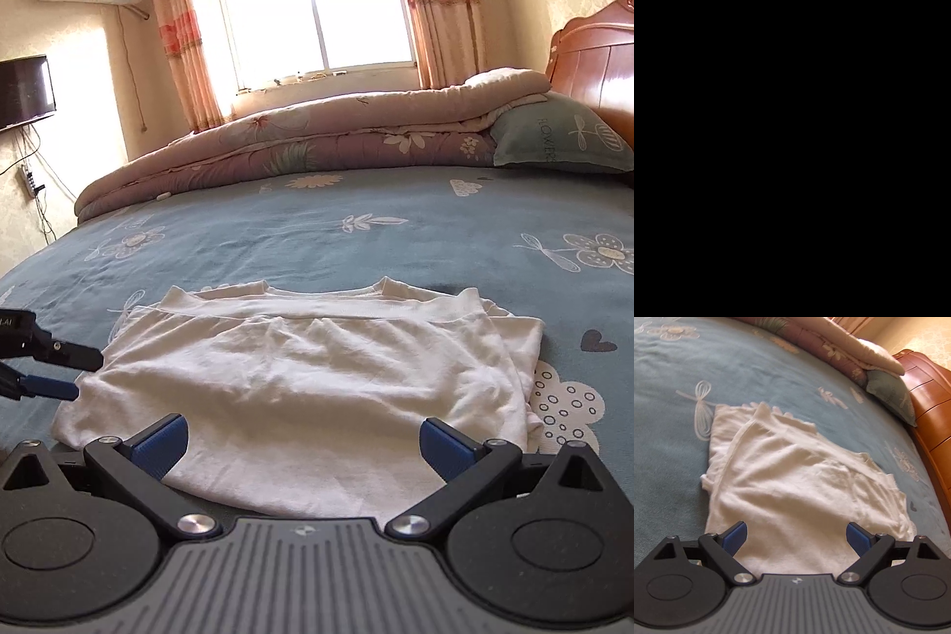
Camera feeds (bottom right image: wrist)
**Question:** I'm trying to tell which is farther from the camera, pixel [874, 449] or pixel [664, 605]. Reply in plain English.
**Answer:** In this photo, of pixel [874, 449] and pixel [664, 605], the more distant one is pixel [874, 449].

**Question:** Which is farther away in this picture, pixel [663, 555] or pixel [797, 494]? Reply in plain English.
**Answer:** Comparing how far pixel [663, 555] and pixel [797, 494] are from the camera, the farther is pixel [797, 494].

**Question:** Quick one: how much further out is pixel [922, 470] than pixel [694, 476]? Round it. Reply in plain English.
**Answer:** The difference in camera distance, pixel [922, 470] minus pixel [694, 476], is 56 cm.

**Question:** Tell me how far into the scene the garment at [799, 487] sits, measured from the camera. Round it. Reply in plain English.
**Answer:** The distance between the lens and the garment at [799, 487] is 23 cm.

**Question:** Say how far the garment at [799, 487] is from pixel [874, 449]. Round it. Reply in plain English.
**Answer:** The distance separating the garment at [799, 487] and pixel [874, 449] is roughly 36 cm.

**Question:** Depth estimate for pixel [723, 434], please. Round it. Reply in plain English.
**Answer:** From where the picture was taken, pixel [723, 434] is about 22 cm away.

**Question:** How far off is pixel [664, 605] from pixel [797, 494]? Round it. Reply in plain English.
**Answer:** Pixel [797, 494] and pixel [664, 605] sit about 19 cm from each other.

